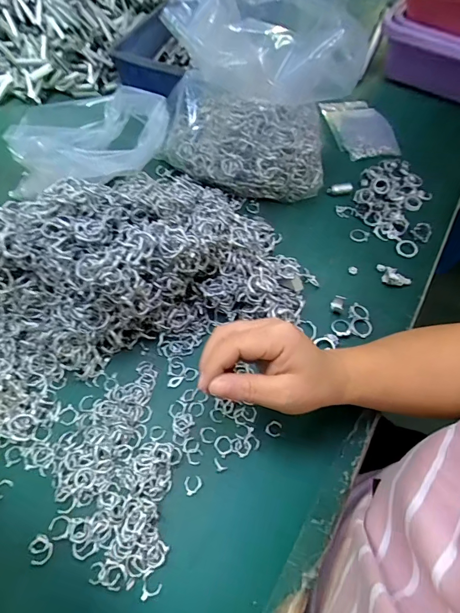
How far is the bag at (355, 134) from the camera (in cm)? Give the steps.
Edges: (319, 105), (400, 154)
True size ~ 14.1 cm
Apparent size = sqrt((400 - 319)**2 + (154 - 105)**2) = 95 px
Focal length ~ 370 px
Distance = focal length * true size / apparent size = 370 * 14.1 / 95 = 54.9 cm
